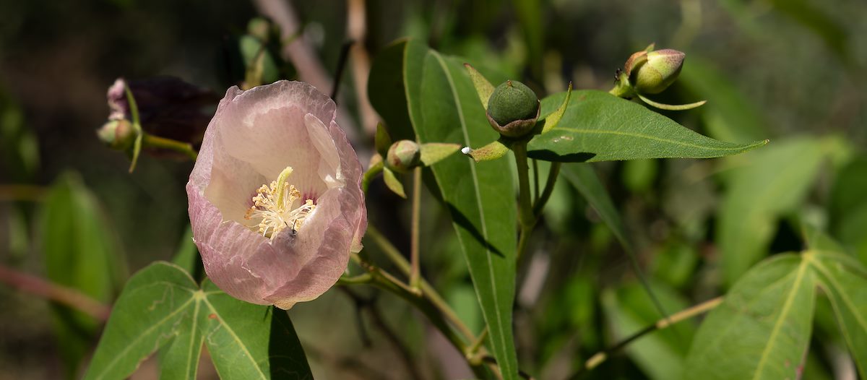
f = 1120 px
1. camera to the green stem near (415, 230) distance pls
The depth is 0.308 m.
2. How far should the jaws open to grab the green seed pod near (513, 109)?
Best guess: 0.012 m.
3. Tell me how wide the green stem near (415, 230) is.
Around 0.002 m, I'd say.
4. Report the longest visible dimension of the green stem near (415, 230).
0.033 m.
